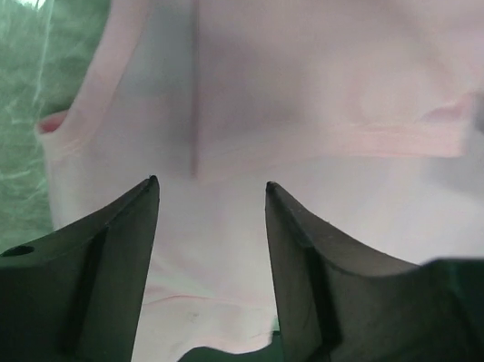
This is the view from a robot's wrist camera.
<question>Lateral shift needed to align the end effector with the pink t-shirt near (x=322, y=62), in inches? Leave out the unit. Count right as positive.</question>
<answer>+2.1</answer>
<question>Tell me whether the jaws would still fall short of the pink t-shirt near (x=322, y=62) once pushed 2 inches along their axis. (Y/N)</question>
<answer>Y</answer>
